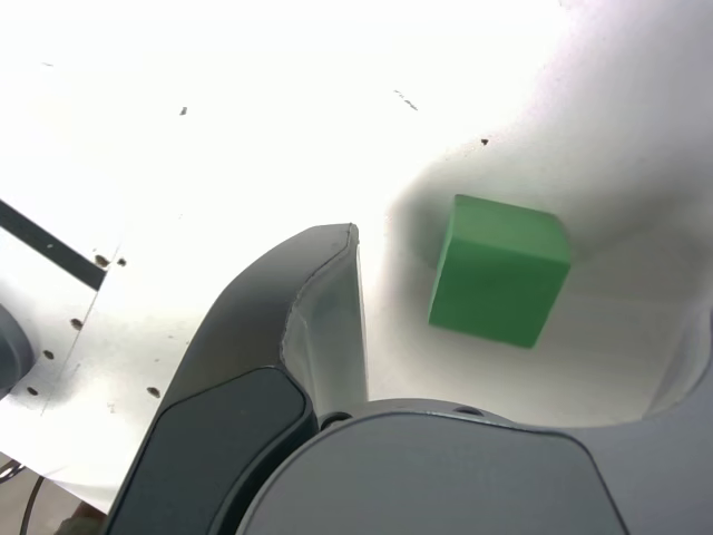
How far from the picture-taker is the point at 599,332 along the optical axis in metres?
0.20

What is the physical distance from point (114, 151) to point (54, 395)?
0.758ft

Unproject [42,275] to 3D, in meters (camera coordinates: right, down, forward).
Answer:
(-0.190, 0.005, 0.264)

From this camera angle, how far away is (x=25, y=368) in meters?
0.31

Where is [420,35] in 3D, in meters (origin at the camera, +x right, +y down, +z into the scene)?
(0.024, -0.082, 0.152)

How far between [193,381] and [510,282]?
110 mm

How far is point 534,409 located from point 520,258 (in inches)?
4.80

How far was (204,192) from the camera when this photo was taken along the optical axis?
0.21 meters

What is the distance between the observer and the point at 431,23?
0.489ft

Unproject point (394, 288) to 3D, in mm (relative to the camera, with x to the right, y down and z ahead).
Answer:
(20, 9, 208)

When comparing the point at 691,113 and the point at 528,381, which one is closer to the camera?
the point at 691,113

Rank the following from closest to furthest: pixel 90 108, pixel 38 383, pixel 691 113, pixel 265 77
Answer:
pixel 691 113 < pixel 265 77 < pixel 90 108 < pixel 38 383

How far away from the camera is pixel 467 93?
0.516 ft

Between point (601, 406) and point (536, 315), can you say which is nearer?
point (536, 315)

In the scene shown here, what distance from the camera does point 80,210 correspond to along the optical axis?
230mm

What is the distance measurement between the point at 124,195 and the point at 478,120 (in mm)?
173

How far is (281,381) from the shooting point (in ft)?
0.23

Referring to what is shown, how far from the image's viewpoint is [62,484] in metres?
0.41

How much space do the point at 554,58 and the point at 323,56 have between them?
0.08 m

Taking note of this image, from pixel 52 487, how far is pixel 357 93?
480mm

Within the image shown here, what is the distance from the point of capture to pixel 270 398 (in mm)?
69

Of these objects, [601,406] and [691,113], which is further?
[601,406]

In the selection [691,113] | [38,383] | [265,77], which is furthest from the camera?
[38,383]
